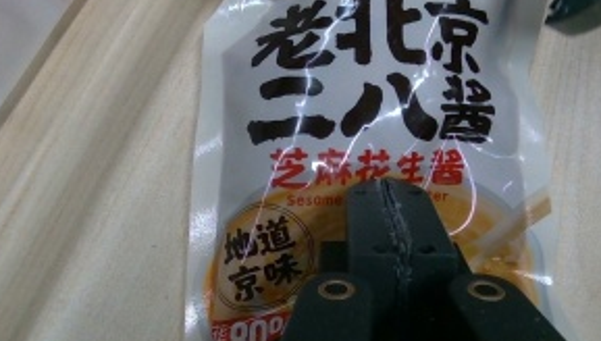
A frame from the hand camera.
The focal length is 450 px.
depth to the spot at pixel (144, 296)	0.106 m.
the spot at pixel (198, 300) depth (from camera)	0.104 m.
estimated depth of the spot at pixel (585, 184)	0.118 m.
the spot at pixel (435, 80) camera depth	0.089 m.
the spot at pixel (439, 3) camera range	0.108 m.
